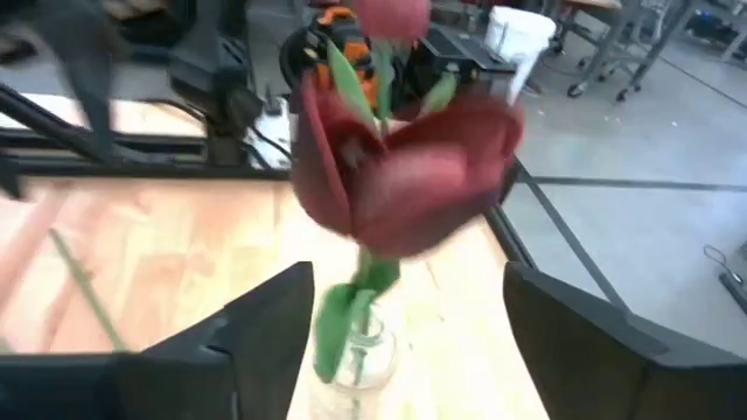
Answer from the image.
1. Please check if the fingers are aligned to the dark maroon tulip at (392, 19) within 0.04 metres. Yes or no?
no
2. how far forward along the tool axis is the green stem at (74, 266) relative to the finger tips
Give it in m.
0.230
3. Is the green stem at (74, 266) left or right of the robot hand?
left
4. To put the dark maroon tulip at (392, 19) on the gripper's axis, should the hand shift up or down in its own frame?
up
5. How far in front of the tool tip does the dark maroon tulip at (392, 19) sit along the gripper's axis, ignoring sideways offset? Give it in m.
0.096
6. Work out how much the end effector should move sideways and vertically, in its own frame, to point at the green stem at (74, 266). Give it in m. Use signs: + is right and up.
-0.309, -0.125
